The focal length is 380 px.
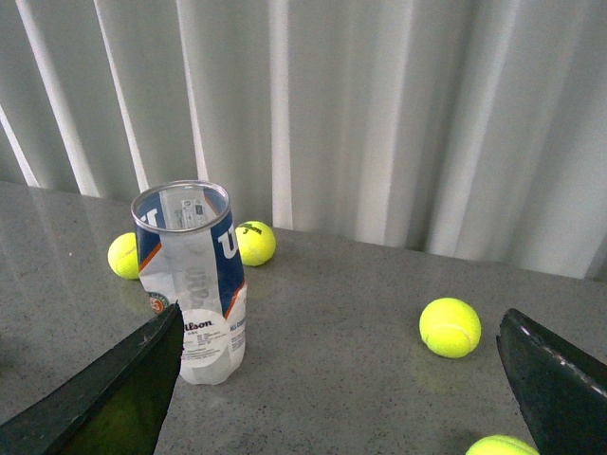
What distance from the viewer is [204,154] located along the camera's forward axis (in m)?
0.646

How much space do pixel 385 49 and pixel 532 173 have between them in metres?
0.287

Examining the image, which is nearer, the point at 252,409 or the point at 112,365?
the point at 112,365

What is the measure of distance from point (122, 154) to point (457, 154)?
2.038ft

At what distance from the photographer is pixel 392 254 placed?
0.639m

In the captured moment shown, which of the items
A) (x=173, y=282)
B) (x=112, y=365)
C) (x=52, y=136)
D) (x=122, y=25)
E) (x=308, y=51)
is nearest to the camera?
(x=112, y=365)

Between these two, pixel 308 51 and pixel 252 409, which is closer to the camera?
pixel 252 409

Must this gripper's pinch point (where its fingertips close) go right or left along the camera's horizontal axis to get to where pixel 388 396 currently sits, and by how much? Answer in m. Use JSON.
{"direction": "right", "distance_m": 0.081}

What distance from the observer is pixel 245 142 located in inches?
26.22

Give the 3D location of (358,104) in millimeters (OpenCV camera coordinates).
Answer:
(82, -194, 572)

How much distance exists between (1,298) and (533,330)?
2.115 ft

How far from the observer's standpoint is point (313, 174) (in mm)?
642

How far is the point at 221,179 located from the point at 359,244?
0.274m

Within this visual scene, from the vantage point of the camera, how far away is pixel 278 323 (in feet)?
1.600

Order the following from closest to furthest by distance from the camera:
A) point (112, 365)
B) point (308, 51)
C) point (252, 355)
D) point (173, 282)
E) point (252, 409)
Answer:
point (112, 365)
point (173, 282)
point (252, 409)
point (252, 355)
point (308, 51)

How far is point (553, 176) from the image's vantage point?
55.1 cm

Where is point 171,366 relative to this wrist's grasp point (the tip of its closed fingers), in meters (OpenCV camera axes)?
(-0.040, 0.010, -0.009)

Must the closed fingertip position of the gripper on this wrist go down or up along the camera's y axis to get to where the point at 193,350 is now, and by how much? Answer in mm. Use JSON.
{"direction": "down", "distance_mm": 89}

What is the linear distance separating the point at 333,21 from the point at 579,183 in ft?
1.362

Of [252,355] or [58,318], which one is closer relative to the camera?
[252,355]

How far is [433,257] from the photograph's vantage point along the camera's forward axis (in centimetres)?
63.3

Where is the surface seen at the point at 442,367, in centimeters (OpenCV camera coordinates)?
(15.8, 15.5, 43.1)

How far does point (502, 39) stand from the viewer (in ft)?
1.508

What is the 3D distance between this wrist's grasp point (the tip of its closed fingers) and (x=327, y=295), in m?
0.445

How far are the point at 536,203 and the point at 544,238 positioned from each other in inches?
2.34

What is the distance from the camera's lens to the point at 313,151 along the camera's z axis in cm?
62.0

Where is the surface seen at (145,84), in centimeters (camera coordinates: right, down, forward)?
(-27.2, -25.3, 64.3)
